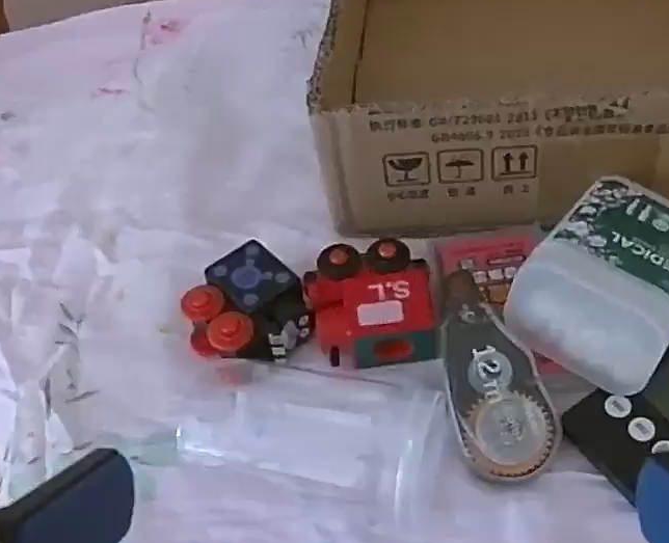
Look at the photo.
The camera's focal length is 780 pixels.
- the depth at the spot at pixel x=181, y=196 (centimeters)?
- 40.9 cm.
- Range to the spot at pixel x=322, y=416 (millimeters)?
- 313 mm.
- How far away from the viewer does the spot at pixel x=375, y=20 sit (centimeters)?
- 48.9 cm.
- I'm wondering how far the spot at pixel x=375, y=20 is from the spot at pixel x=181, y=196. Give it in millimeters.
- 183 mm.
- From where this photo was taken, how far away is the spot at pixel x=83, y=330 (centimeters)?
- 35.5 cm.
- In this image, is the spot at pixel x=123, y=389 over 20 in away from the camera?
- No.
